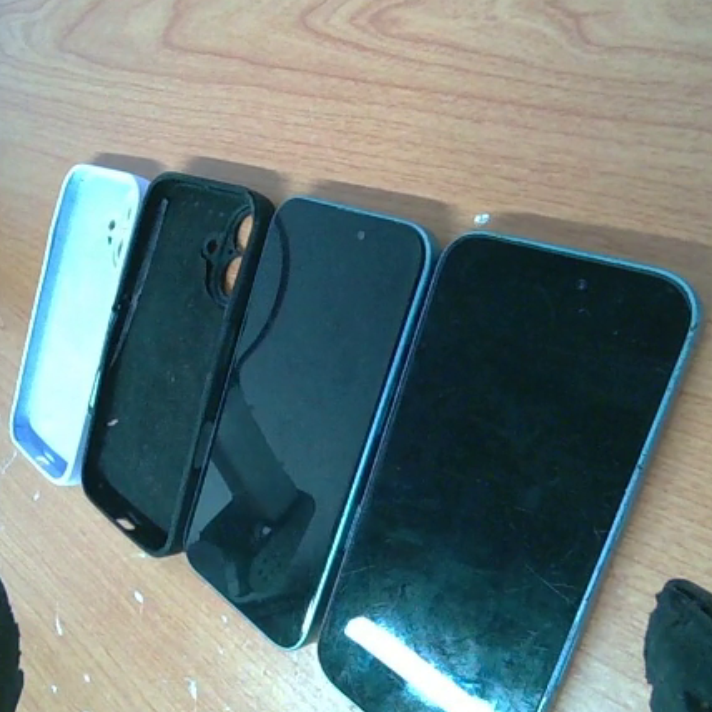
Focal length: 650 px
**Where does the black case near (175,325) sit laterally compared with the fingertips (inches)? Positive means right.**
-2.5

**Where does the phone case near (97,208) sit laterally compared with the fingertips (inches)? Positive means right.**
-4.6

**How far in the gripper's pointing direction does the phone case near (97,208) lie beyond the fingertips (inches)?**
10.0

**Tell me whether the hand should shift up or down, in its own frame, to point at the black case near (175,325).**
down

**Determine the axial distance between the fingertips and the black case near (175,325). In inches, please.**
7.2

